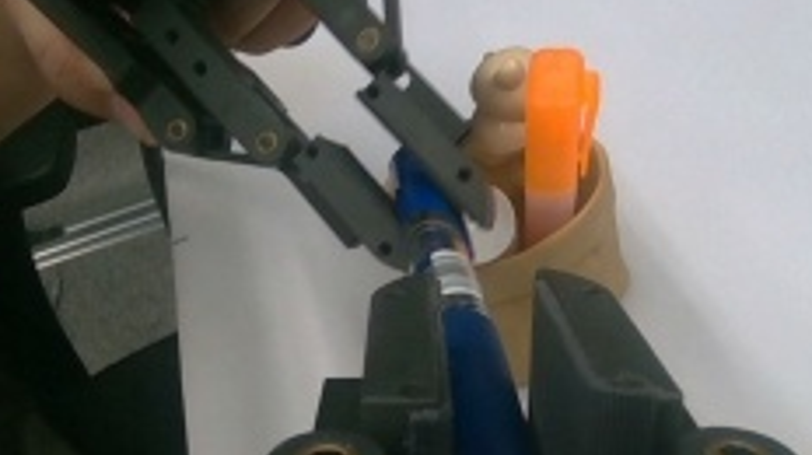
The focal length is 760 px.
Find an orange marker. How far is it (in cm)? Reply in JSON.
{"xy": [561, 145], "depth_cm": 21.3}
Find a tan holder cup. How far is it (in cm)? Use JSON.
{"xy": [572, 243], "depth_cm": 23.8}
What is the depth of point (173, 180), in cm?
40.4
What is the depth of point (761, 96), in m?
0.361
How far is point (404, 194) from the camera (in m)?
0.184
